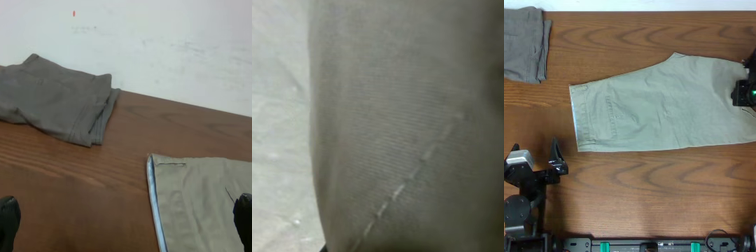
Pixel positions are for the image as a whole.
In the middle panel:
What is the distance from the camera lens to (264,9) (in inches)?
6.50

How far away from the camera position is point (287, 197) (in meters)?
0.17

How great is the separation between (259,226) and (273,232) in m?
0.01

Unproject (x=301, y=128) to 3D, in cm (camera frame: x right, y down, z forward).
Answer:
(-5.1, 0.1, 16.8)

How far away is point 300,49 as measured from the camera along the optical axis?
16.7cm

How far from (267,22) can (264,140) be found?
79mm

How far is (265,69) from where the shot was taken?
0.17 metres

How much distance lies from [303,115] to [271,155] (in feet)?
0.12

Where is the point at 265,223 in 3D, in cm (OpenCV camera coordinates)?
(-7.8, 6.7, 17.6)

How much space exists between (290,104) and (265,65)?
0.03 meters

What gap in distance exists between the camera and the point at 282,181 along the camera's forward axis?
17.2 cm

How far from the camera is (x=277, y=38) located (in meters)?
0.17

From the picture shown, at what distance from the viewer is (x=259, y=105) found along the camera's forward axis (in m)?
0.17

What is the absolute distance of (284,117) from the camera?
169 millimetres
